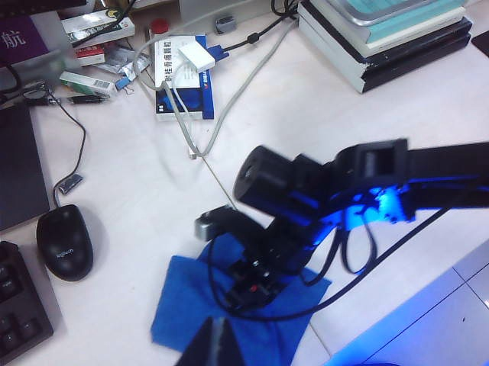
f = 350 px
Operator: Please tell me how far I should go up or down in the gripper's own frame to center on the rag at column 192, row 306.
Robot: down 26.8 cm
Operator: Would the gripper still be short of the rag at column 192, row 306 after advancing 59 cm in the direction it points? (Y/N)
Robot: N
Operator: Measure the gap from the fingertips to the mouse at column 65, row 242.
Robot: 43.2 cm
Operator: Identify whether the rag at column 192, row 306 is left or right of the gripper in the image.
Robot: left
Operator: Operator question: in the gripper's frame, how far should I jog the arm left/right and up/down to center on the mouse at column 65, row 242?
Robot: left 23.7 cm and down 20.9 cm
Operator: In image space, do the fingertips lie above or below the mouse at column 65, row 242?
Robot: below
